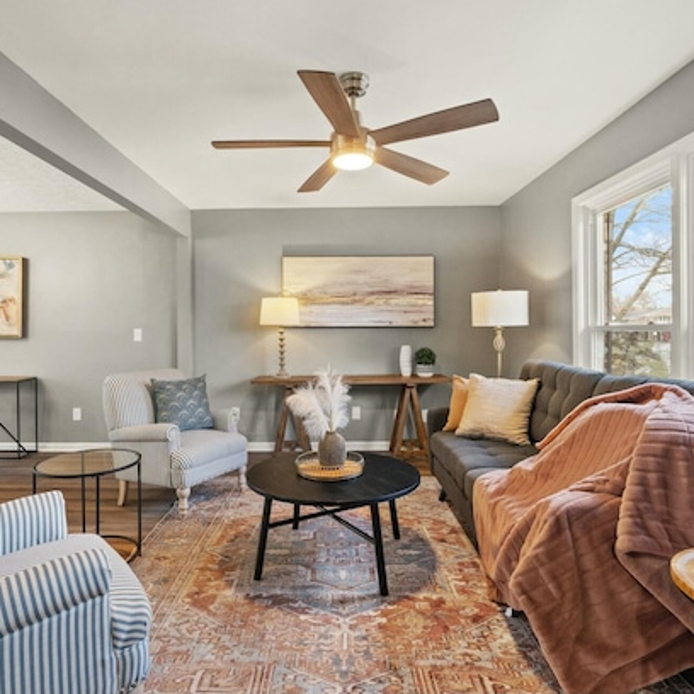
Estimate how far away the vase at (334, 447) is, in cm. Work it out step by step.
Endpoints: (332, 431), (332, 467)
Real size: about 17.7 cm
Size in pixels = 467 - 431 = 36 px
Focal length: about 470 px
Distance = focal length * real size / size in pixels = 470 * 17.7 / 36 = 231.1 cm
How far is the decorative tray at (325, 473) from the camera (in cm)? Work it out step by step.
Endpoints: (295, 467), (364, 466)
Real size: about 33.7 cm
Size in pixels = sqrt((364 - 295)^2 + (467 - 466)^2) = 69 px
Distance = focal length * real size / size in pixels = 470 * 33.7 / 69 = 229.6 cm
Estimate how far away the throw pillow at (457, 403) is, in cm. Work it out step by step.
Endpoints: (462, 376), (451, 432)
Real size: about 38.1 cm
Size in pixels = sqrt((462 - 451)^2 + (432 - 376)^2) = 57 px
Distance = focal length * real size / size in pixels = 470 * 38.1 / 57 = 314.2 cm
